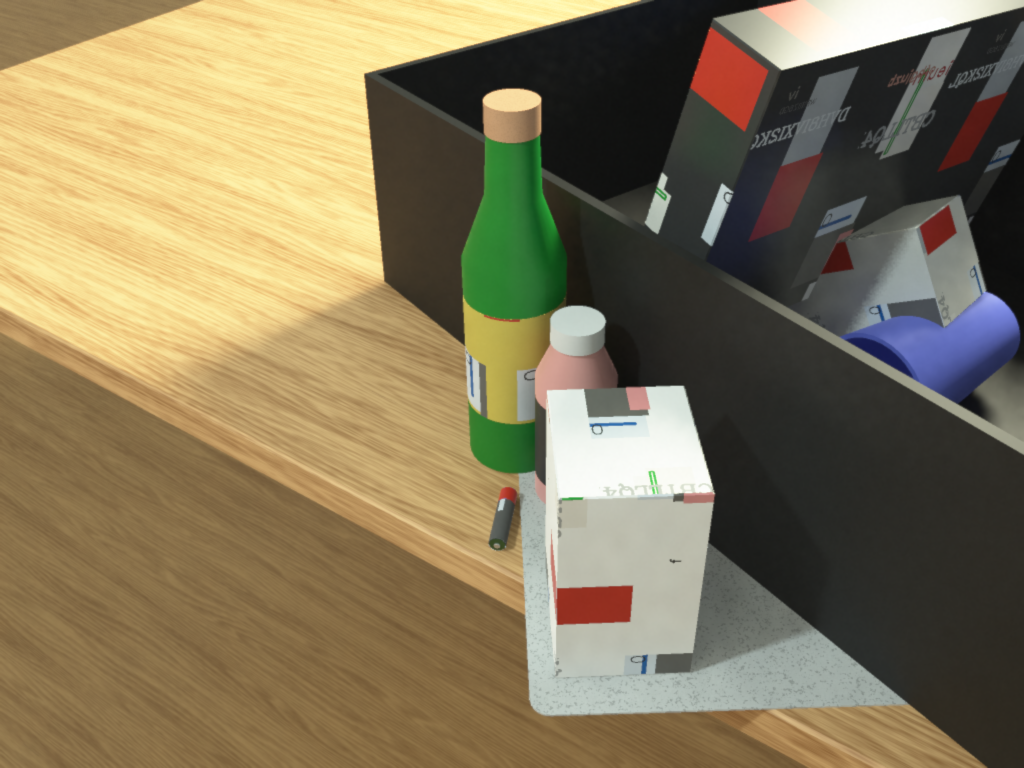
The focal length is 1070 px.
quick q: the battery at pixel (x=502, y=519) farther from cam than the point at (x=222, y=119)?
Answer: No.
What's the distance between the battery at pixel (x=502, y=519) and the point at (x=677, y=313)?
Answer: Around 160 mm.
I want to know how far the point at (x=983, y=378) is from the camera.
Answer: Around 679 mm.
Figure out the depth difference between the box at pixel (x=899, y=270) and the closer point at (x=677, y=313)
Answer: Around 99 mm.
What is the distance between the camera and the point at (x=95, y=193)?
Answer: Around 986 mm.
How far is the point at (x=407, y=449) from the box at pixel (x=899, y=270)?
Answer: Around 328 mm.
